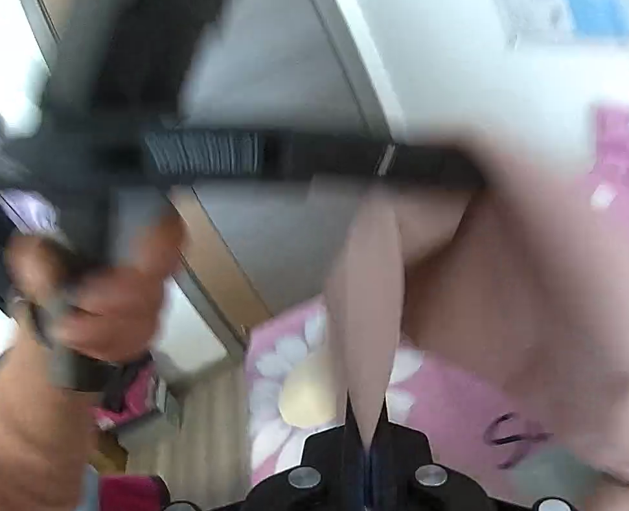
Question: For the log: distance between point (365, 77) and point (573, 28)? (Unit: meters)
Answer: About 0.917 m.

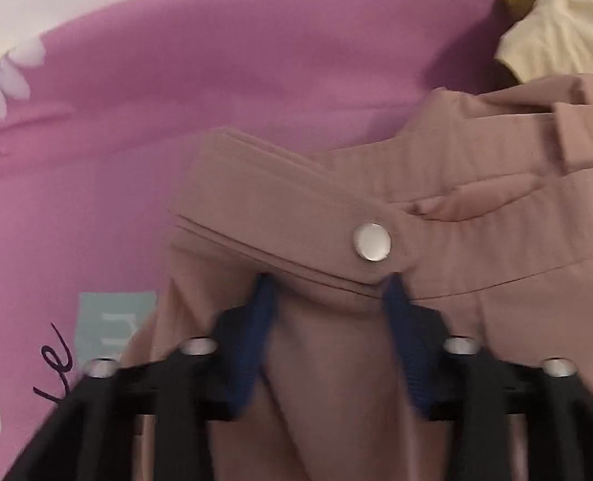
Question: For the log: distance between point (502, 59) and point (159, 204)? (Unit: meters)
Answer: About 0.241 m.

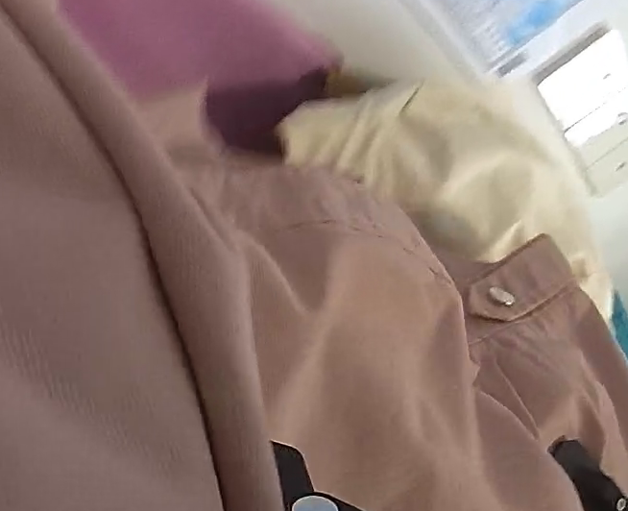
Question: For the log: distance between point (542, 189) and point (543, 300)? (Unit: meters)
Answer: About 0.199 m.

